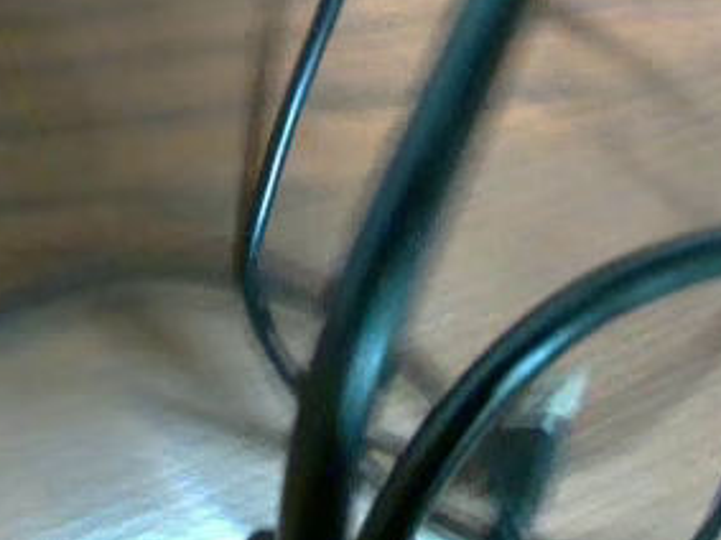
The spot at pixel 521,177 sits 0.192 m from the camera.
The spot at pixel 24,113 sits 0.160 m from the camera.
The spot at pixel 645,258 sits 0.202 m from the camera.
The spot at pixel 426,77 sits 0.186 m from the camera.
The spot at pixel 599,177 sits 0.198 m from the camera.
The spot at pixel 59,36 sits 0.163 m from the camera.
